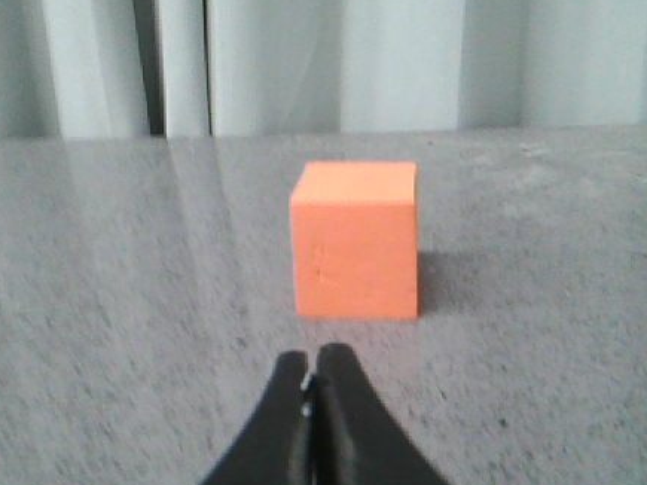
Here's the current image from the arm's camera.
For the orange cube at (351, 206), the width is 6 cm.
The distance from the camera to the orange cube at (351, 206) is 34 cm.
